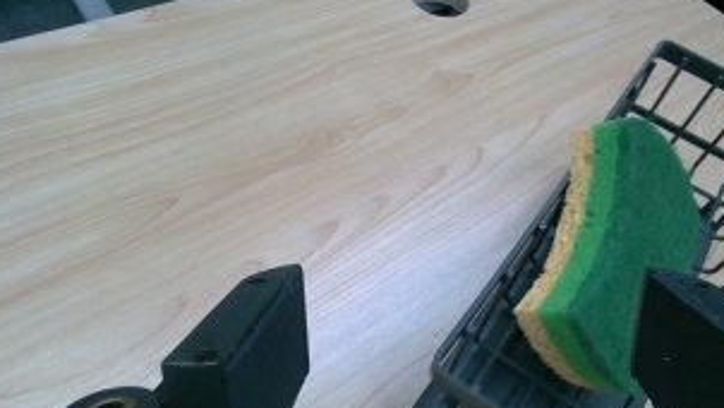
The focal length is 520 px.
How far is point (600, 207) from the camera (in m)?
0.194
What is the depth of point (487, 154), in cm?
35.5
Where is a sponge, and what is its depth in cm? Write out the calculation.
Location: (629, 229)
Endpoints: (569, 379), (658, 133)
Size in the image = sqrt((658 - 569)**2 + (379 - 133)**2) = 262 px
Actual size ~ 10.1 cm
Distance = focal length * actual size / size in the image = 520 * 10.1 / 262 = 20.0 cm
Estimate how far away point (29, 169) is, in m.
0.293
